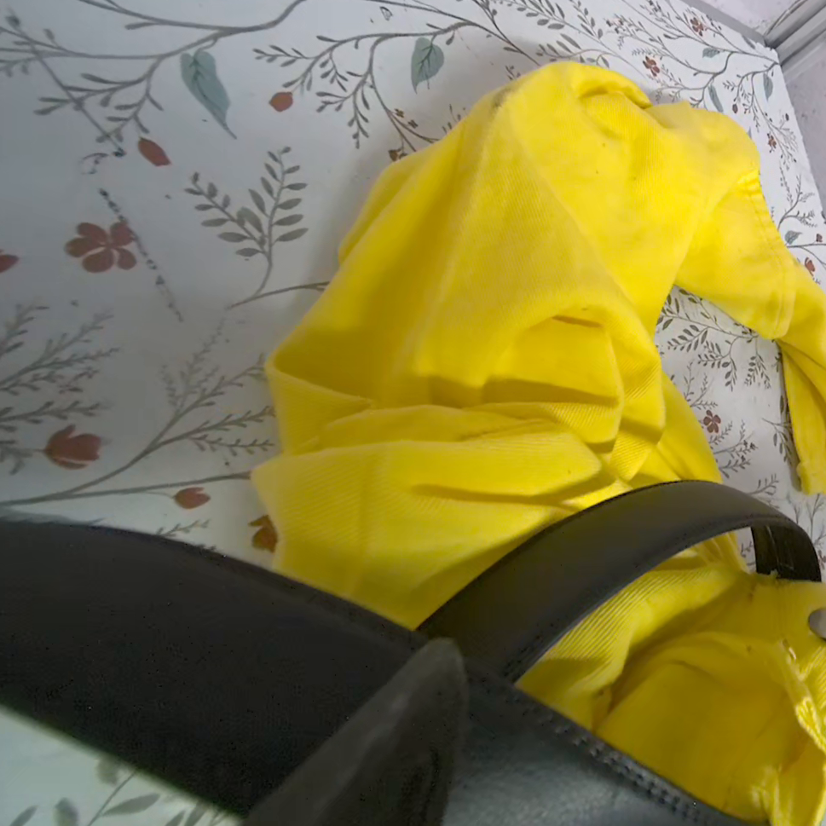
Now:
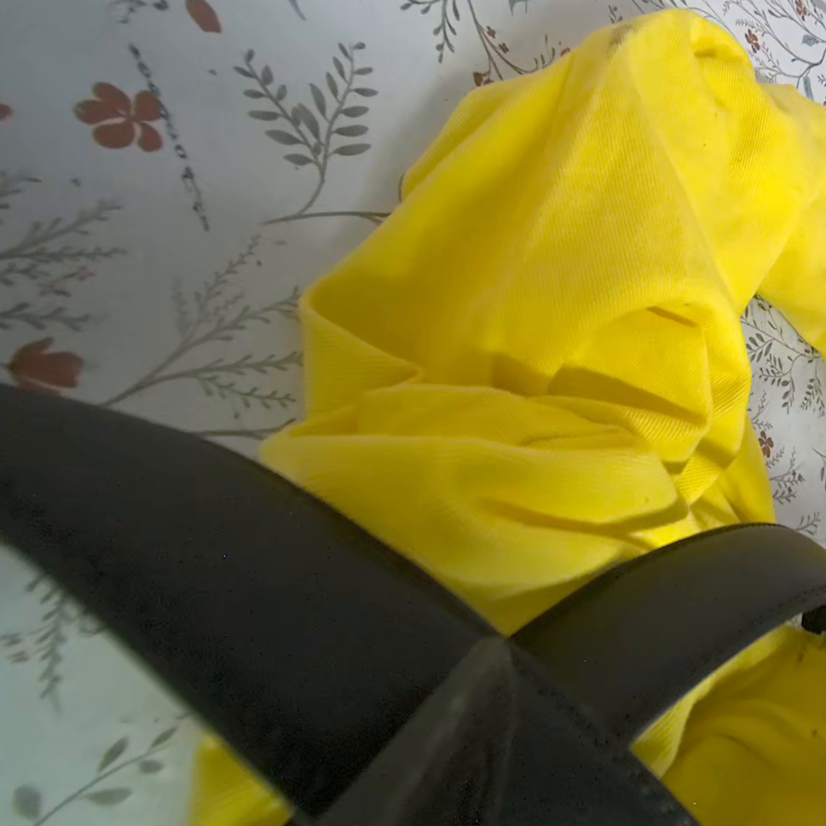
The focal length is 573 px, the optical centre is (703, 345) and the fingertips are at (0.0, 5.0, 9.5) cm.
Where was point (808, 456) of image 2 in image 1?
[758, 426]
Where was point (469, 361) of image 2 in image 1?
[409, 387]
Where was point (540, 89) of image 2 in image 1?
[441, 156]
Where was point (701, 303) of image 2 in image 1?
[596, 305]
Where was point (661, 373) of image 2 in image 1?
[576, 370]
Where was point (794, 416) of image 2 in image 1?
[739, 392]
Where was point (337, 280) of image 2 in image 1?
[294, 342]
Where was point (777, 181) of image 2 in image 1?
[672, 190]
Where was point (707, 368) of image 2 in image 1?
[614, 359]
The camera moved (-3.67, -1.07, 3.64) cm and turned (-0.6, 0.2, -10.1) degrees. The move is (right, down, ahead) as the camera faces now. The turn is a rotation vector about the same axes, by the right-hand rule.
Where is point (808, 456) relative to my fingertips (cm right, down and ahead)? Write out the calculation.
Same point in image 1: (758, 426)
Lens distortion: small
Without the rotation = (758, 426) rotated by (0.6, -0.2, 10.1) degrees = (741, 428)
Parallax in x = 741 - 808 = -67 px
Pixels from centre = 741 - 703 = 38 px
Depth = (focal length * move right - pixels from centre * move ahead) / parallax = (573 * (-3.67) - 38 * 3.64) / (-67) = (-2102.91 - 138.32) / (-67) = -2241.23 / (-67) = 33.5 cm
Right of the camera ~ 6.2 cm
Down from the camera ~ 6.1 cm
Offset = (right, down, depth) - fingertips = (6.2, 6.1, 33.5) - (0.0, 5.0, 9.5) = (6.2, 1.1, 24.0) cm
Would the fingertips close on that exact spot? no
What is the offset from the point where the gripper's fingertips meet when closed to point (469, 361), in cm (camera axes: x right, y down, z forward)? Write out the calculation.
Same point in image 1: (409, 387)
Lens distortion: small
Without the rotation = (409, 387) rotated by (0.6, -0.2, 10.1) degrees = (404, 329)
Parallax in x = 404 - 469 = -65 px
Pixels from centre = 404 - 703 = -299 px
Depth = (focal length * move right - pixels from centre * move ahead) / parallax = (573 * (-3.67) - (-299) * 3.64) / (-65) = (-2102.91 - (-1088.36)) / (-65) = -1014.55 / (-65) = 15.6 cm
Right of the camera = (x - centre x) * depth / focal length = (469 - 703) * 15.6 / 573 = -6.4 cm
Down from the camera = (y - centre y) * depth / focal length = (361 - 345) * 15.6 / 573 = 0.4 cm
Offset = (right, down, depth) - fingertips = (-6.4, 0.4, 15.6) - (0.0, 5.0, 9.5) = (-6.4, -4.6, 6.1) cm
Would the fingertips close on that exact spot? no
